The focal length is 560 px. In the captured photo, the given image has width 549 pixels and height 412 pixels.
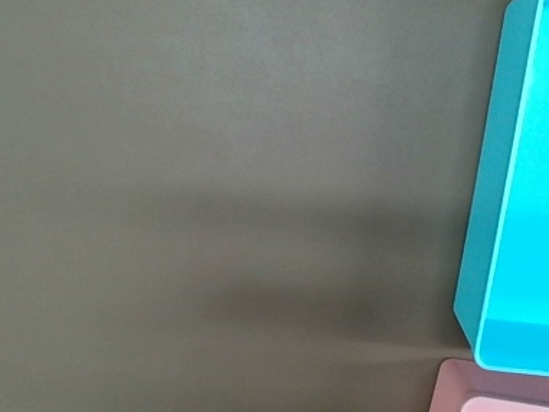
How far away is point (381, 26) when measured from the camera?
0.506 metres

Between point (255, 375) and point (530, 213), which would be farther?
point (255, 375)

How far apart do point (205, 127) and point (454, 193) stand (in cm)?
24.3

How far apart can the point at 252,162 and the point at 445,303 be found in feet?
0.770

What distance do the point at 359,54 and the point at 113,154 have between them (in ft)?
0.810

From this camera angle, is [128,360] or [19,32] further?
[128,360]

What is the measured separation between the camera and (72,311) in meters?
0.558

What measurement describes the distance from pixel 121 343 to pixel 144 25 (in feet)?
1.010

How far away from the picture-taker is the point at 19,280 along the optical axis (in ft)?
1.821

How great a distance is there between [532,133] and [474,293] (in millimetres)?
163

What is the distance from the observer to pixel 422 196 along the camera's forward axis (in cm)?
52.8

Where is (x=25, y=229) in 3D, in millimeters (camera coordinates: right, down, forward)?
(-241, 23, 547)

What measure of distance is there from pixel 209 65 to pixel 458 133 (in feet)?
0.783

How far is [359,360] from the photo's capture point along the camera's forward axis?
55.5cm

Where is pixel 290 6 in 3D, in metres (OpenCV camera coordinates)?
(0.015, -0.178, 0.506)

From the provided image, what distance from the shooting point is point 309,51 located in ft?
1.678

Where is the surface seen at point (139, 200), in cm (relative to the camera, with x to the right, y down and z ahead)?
(-12.9, -0.4, 53.8)

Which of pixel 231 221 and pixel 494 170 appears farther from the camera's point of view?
pixel 231 221

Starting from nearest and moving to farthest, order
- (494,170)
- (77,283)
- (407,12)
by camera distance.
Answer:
(494,170) → (407,12) → (77,283)

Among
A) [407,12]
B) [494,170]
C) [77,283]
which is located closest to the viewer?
[494,170]

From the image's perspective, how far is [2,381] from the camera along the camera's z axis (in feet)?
1.879

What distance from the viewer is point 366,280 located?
54.2 centimetres

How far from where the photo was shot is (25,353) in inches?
22.33
